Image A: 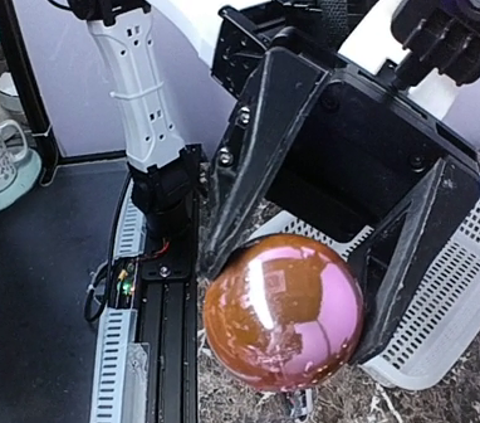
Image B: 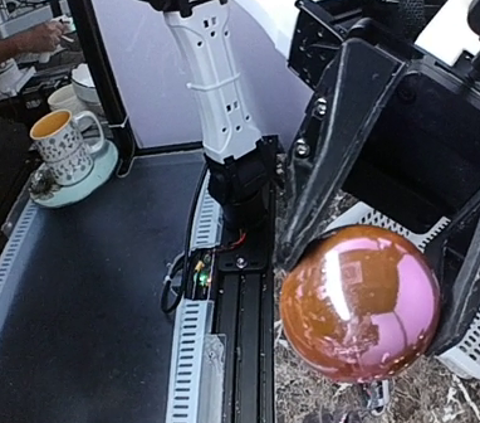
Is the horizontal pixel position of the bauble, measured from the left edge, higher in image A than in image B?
no
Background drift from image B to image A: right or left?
left
